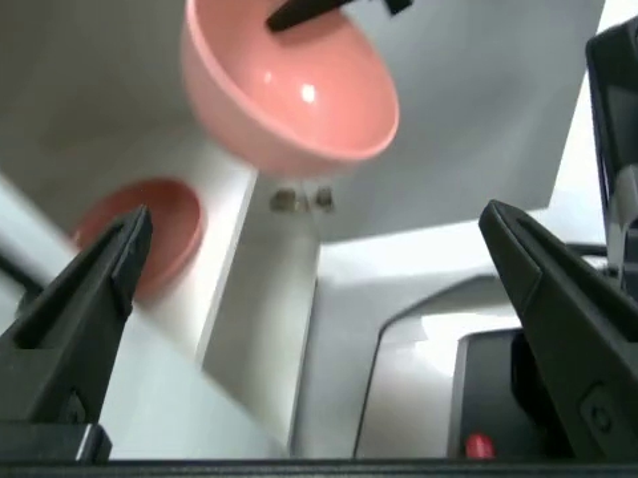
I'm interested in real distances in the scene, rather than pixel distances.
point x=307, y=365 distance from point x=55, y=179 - 513 millimetres
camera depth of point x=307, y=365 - 789 millimetres
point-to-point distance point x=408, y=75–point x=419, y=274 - 430 millimetres
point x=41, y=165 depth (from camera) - 641 millimetres
